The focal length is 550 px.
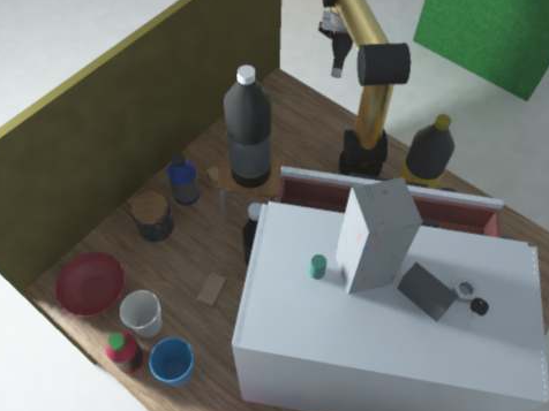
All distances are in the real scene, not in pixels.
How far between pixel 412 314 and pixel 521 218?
26.30 inches

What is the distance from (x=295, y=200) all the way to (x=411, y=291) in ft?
1.247

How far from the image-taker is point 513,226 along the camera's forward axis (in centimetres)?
132.8

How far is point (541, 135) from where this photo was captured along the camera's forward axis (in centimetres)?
224.7

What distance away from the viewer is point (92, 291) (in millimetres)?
1231

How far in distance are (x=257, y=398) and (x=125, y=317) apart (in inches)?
12.22

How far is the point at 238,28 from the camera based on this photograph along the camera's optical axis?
1303 millimetres

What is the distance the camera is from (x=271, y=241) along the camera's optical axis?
2.887 feet

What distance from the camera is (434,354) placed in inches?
31.22

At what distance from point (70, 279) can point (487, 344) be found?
2.866ft

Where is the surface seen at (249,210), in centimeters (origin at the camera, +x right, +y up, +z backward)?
(-4.8, -0.9, -107.8)

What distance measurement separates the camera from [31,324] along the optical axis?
72.19 inches

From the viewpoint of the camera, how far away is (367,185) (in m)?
0.694

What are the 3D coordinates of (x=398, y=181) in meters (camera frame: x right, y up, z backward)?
(0.158, 0.031, -0.698)

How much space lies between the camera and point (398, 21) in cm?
258.2

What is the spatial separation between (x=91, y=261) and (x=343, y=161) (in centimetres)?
64.1

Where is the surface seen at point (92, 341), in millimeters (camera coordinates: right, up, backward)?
(-382, -286, -1181)
